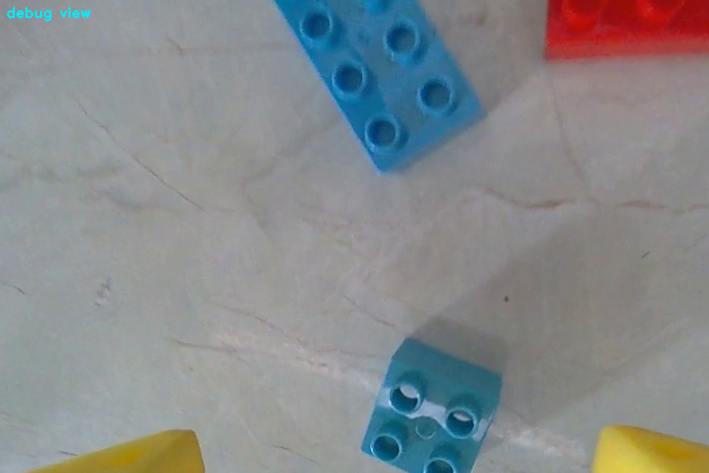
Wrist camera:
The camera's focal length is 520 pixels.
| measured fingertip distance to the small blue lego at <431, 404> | 4.9 centimetres |
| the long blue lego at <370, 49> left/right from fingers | 0.6 centimetres left |
